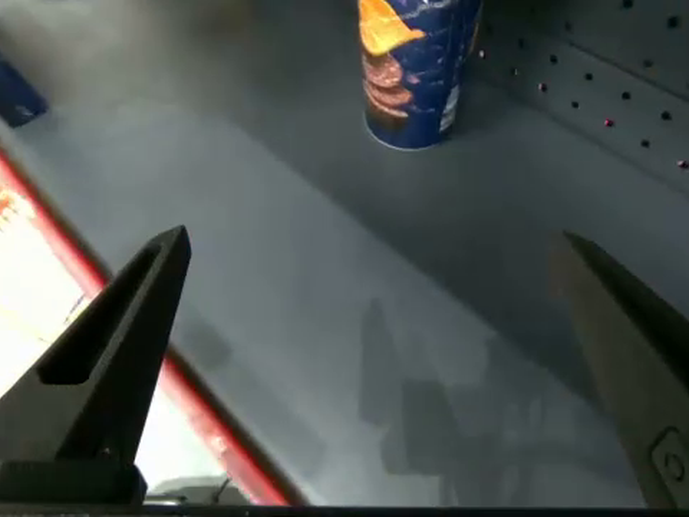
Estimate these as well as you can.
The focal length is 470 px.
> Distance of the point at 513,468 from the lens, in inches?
~9.8 inches
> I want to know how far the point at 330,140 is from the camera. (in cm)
~35.2 centimeters
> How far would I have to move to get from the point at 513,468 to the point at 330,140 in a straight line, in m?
~0.247 meters
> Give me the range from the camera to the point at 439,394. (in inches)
~10.6 inches
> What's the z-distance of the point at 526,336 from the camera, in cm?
~27.8 centimeters
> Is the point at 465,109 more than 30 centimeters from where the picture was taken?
yep
